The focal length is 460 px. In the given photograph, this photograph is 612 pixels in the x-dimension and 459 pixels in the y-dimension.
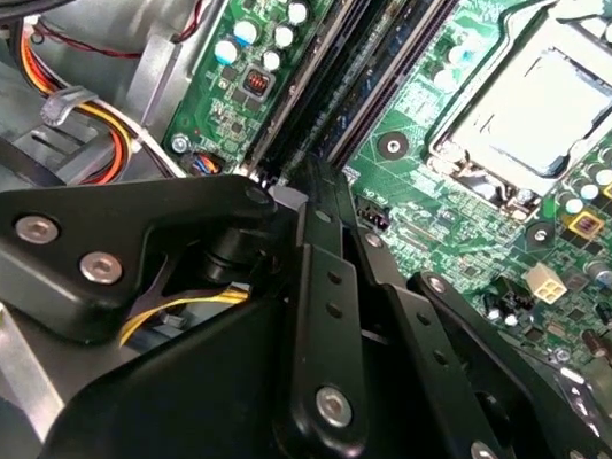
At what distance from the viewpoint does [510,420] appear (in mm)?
98

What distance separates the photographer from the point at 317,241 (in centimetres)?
11.0

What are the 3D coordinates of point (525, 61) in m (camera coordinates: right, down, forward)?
(0.076, -0.058, 0.157)

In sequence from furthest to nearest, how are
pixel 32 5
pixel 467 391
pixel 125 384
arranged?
pixel 32 5 → pixel 467 391 → pixel 125 384

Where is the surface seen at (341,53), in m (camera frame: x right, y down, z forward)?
(0.012, -0.061, 0.156)

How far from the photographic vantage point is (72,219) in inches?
3.08

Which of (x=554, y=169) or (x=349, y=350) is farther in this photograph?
(x=554, y=169)

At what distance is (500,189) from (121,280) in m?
0.155

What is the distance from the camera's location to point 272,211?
0.117m

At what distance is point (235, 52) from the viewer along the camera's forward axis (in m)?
0.156

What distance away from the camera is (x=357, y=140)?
0.576 ft

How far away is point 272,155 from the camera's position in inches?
6.73

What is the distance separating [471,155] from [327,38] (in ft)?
0.233

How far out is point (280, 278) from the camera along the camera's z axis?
0.345ft

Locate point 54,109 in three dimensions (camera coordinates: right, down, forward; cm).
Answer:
(-8.3, -4.0, 14.5)

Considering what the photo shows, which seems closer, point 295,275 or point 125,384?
point 125,384

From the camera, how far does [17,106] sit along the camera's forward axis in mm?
158

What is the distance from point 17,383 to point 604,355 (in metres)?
0.239

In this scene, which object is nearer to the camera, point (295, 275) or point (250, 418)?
point (250, 418)

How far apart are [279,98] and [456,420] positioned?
4.81 inches

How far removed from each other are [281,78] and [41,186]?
0.284ft

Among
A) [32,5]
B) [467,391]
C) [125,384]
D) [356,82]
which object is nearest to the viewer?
[125,384]
